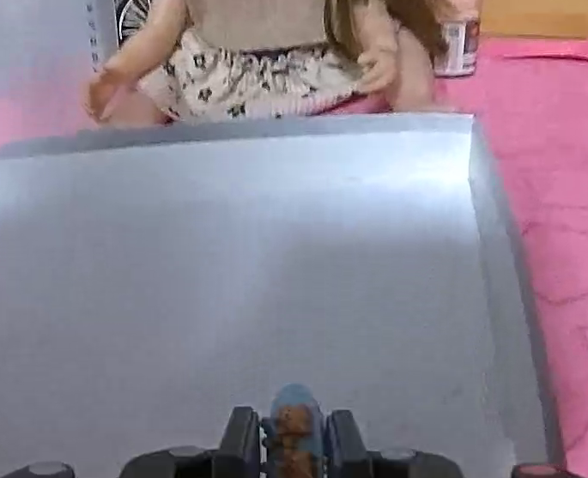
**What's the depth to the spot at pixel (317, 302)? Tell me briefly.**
About 24.9 cm from the camera.

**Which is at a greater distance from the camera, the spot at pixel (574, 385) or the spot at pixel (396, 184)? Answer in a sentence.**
That would be the spot at pixel (396, 184).

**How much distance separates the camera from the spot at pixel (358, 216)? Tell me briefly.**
Approximately 28.4 cm.

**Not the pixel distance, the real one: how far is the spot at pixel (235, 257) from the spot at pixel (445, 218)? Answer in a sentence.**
I get 9.4 cm.

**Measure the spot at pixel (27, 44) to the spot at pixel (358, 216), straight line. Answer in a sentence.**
The distance is about 25.1 cm.

